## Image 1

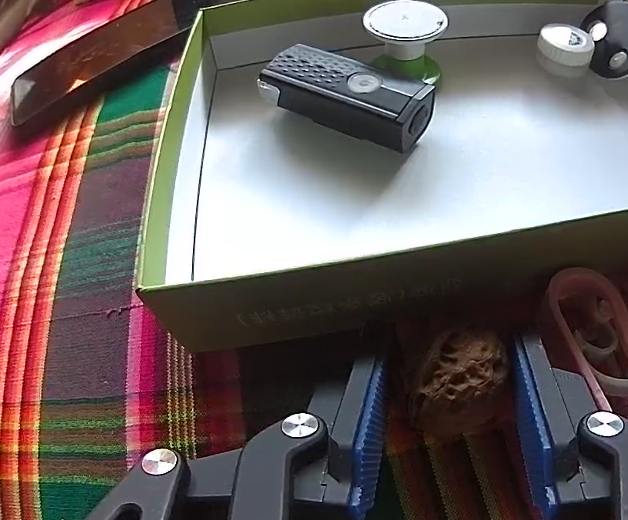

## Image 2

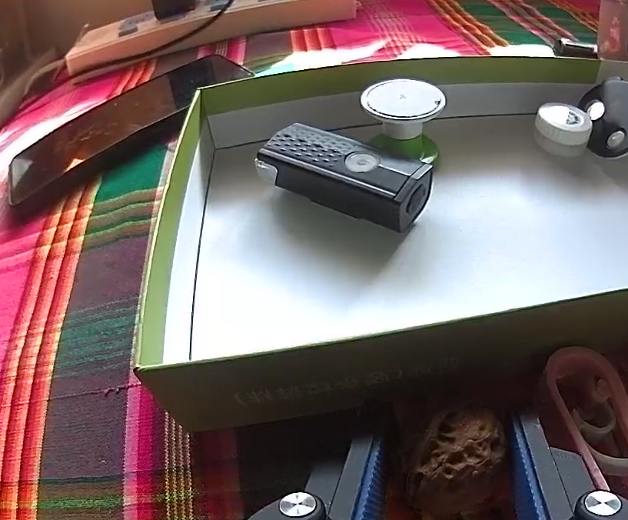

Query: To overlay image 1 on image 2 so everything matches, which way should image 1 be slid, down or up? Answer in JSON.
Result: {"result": "down"}
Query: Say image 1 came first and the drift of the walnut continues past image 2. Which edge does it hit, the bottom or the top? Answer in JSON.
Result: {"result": "the bottom"}
